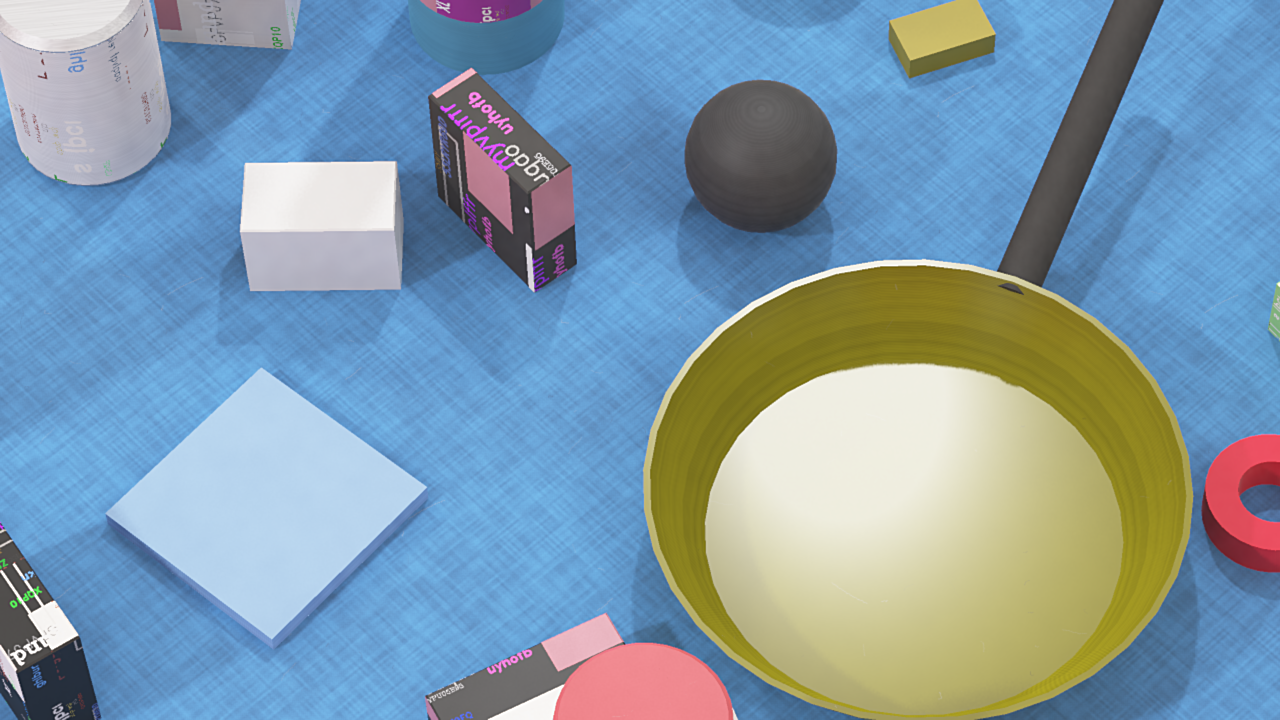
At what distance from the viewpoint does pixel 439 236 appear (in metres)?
1.887

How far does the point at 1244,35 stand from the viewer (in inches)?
76.59

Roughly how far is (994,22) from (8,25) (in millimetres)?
478

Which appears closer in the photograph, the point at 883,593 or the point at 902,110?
the point at 883,593

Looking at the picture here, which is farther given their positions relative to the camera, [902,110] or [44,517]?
[902,110]

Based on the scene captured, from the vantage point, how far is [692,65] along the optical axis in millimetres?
1941

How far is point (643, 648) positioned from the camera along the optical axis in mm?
1587

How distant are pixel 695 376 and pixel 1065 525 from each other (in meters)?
0.178

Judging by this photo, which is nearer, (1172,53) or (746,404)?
(746,404)

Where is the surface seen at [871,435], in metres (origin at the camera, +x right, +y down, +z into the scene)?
(0.105, 0.034, 1.815)

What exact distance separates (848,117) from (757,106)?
97 millimetres

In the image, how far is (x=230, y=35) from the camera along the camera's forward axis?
6.384ft

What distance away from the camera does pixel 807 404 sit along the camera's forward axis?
182.5 centimetres

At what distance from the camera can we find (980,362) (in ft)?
6.010

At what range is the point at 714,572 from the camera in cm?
177.6

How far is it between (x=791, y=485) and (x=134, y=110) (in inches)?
14.05

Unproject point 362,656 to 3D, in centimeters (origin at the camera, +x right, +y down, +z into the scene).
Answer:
(-12.2, 13.0, 176.0)
